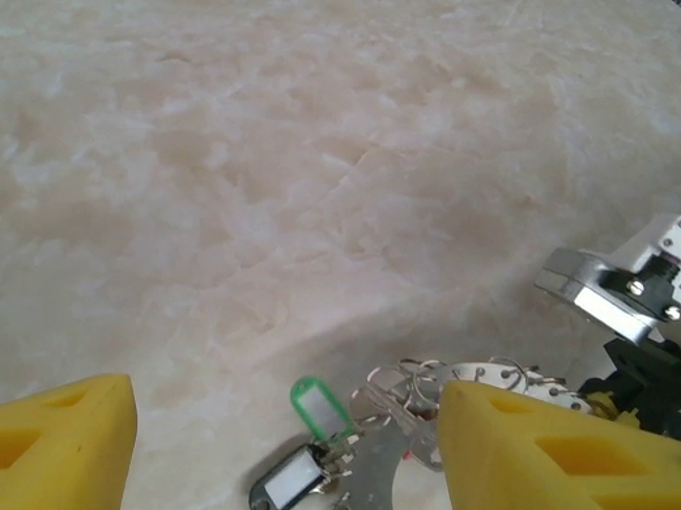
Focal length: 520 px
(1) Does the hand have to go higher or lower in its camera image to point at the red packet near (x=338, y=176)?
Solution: No red packet visible.
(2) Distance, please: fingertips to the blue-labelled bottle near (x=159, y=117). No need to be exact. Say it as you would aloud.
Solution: Can't see any blue-labelled bottle.
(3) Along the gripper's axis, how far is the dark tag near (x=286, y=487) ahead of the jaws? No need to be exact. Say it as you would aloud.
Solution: Eleven centimetres.
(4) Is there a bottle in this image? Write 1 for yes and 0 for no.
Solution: 0
